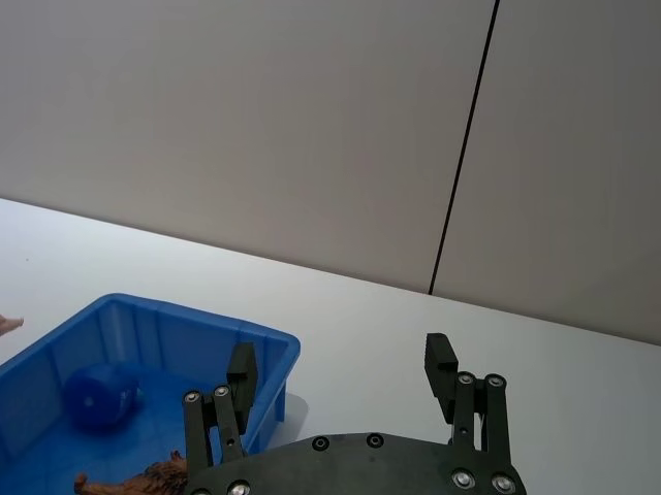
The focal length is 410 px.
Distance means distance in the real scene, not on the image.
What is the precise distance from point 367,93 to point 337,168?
0.096 m

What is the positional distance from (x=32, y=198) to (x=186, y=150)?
0.319 meters

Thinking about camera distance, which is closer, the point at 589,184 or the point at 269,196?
the point at 589,184

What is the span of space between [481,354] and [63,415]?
387 millimetres

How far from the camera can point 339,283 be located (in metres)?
0.534

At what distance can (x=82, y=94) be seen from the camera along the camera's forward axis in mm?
564

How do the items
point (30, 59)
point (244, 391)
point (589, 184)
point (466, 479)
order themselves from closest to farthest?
point (466, 479) < point (244, 391) < point (589, 184) < point (30, 59)

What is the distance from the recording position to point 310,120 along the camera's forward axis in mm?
494

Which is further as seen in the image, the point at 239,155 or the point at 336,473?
the point at 239,155

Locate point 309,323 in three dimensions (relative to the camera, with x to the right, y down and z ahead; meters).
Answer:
(-0.021, 0.084, 0.456)

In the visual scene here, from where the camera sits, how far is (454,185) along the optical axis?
0.482 metres

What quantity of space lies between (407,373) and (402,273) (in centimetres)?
16.9

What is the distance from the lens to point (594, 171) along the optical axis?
426 mm

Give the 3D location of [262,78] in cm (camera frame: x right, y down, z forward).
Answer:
(-7.9, -20.5, 49.0)

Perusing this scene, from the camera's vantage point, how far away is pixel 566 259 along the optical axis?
1.541ft

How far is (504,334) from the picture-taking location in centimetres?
46.6

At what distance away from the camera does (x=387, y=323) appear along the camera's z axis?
0.468 m

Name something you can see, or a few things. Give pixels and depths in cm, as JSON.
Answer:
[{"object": "brown doll", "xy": [135, 481], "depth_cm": 24.5}, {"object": "box", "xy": [62, 341], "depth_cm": 30.0}]
